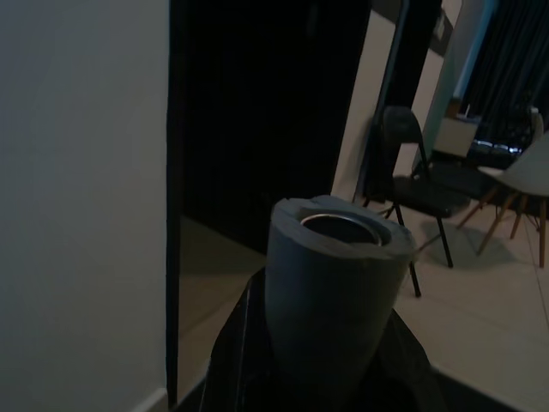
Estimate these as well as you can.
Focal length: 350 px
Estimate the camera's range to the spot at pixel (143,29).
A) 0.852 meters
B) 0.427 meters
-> B
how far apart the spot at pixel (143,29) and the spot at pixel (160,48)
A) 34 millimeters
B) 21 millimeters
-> A
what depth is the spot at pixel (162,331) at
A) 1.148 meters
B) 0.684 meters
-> B
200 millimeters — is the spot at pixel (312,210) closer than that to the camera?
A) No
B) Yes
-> B
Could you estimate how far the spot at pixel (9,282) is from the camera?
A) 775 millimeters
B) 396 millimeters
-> B
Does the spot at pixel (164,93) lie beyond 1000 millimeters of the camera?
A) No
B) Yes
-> A
